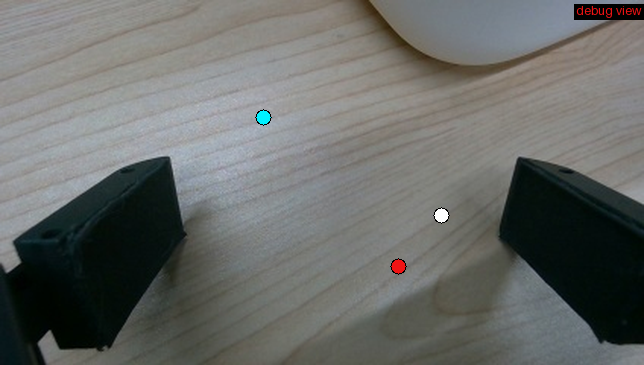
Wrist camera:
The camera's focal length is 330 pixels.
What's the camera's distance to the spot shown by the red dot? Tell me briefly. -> Approximately 9.5 centimetres.
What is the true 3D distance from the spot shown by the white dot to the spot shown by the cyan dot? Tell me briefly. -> About 6.5 centimetres apart.
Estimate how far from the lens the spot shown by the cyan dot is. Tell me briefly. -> Depth: 11.0 centimetres.
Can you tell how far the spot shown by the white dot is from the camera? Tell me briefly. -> Somewhere near 10.0 centimetres.
